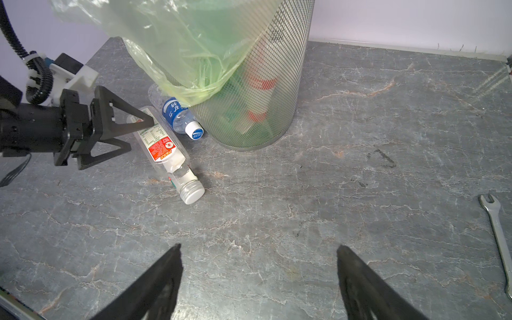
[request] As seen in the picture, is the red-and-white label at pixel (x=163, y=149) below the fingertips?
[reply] no
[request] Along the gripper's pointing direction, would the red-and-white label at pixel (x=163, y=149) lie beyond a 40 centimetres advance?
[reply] no
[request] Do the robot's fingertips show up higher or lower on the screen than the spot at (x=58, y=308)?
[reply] higher
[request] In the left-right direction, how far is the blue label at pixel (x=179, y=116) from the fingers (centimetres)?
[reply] left: 16.5
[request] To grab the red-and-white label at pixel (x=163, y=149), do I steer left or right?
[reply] left
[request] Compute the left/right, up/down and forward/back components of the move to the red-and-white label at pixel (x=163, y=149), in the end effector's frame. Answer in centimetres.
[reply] left: 17.7; down: 4.8; forward: 23.3
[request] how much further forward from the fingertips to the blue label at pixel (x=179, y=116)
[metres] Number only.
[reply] 0.293
